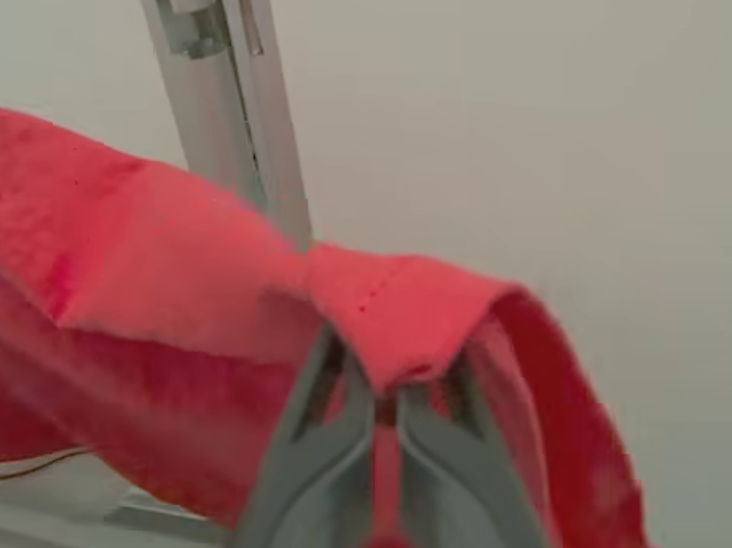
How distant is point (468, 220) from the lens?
17.56 inches

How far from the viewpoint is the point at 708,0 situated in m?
0.350

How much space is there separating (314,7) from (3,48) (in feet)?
0.721

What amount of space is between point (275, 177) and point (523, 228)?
0.151m

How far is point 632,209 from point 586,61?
83 millimetres

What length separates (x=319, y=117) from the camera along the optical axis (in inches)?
17.47

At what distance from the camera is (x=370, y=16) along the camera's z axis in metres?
0.404

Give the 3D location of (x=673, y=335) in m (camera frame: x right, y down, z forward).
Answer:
(0.172, 0.034, 0.441)

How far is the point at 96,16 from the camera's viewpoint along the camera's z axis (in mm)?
462

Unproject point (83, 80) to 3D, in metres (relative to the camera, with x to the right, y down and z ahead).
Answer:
(-0.176, -0.121, 0.487)

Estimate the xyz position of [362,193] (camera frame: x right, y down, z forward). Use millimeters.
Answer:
(-2, -47, 460)

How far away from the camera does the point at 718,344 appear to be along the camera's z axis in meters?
0.435

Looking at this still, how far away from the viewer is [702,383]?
0.451m

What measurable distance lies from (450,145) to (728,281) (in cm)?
16.2

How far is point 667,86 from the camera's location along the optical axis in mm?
375

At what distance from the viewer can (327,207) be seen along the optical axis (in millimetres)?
473
